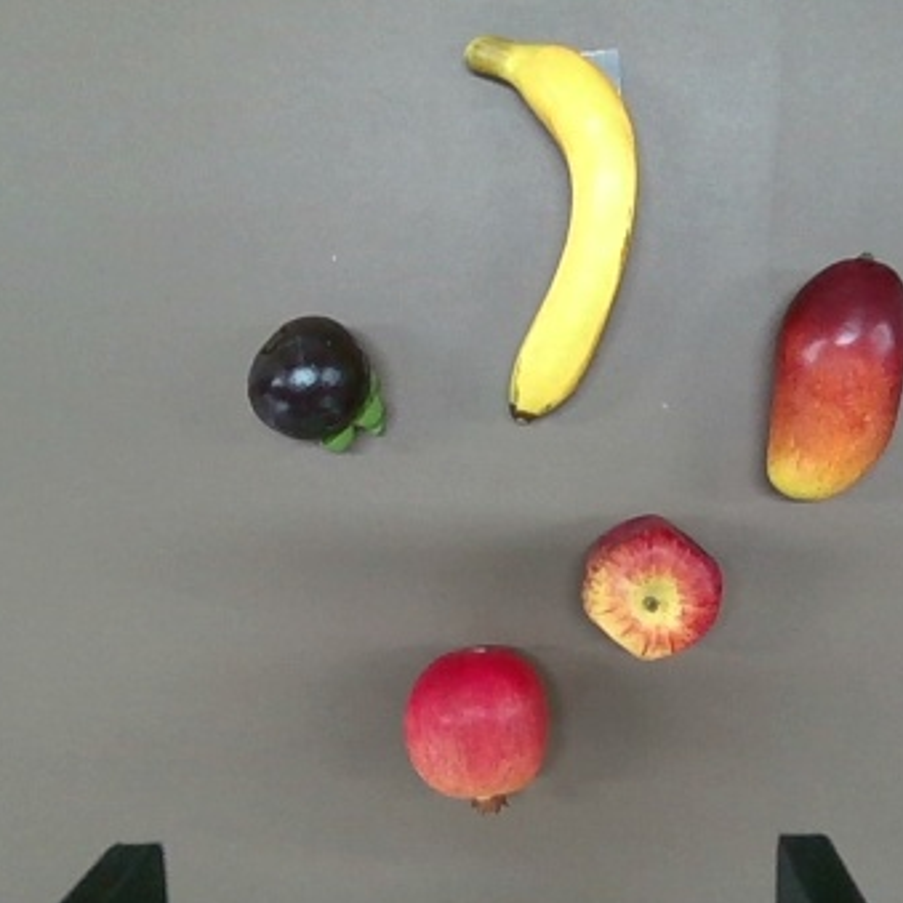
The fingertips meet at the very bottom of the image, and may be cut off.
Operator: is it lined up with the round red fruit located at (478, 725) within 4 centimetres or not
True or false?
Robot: false
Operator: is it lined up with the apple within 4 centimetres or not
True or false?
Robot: false
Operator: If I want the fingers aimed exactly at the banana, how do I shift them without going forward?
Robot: Move 2.8 centimetres right and 15.4 centimetres up.
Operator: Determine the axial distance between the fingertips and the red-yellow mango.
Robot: That'd be 32.9 centimetres.
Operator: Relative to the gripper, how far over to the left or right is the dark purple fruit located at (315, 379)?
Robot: Roughly 10.1 centimetres left for the dark purple fruit located at (315, 379).
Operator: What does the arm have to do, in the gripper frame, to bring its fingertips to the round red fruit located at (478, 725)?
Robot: The TCP reaches the round red fruit located at (478, 725) after a tool-frame translation of 2.3 centimetres left, 9.4 centimetres down and 34.3 centimetres forward.
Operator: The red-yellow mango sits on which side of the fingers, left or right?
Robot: Right.
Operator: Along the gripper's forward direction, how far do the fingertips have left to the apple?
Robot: Close to 33.9 centimetres.
